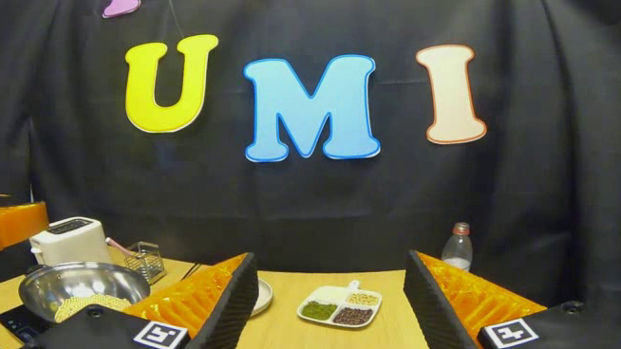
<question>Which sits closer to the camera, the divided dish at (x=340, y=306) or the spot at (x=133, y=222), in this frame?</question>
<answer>The divided dish at (x=340, y=306).</answer>
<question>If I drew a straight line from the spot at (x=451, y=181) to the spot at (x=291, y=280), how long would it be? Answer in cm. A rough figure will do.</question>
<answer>Around 52 cm.</answer>
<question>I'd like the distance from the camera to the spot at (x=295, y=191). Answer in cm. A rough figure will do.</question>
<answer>Around 82 cm.</answer>
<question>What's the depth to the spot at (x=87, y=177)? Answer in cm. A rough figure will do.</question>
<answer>Around 83 cm.</answer>
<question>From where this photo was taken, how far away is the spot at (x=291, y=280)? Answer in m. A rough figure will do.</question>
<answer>Around 0.77 m.</answer>
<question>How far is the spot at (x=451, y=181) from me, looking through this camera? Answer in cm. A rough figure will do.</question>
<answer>Around 76 cm.</answer>
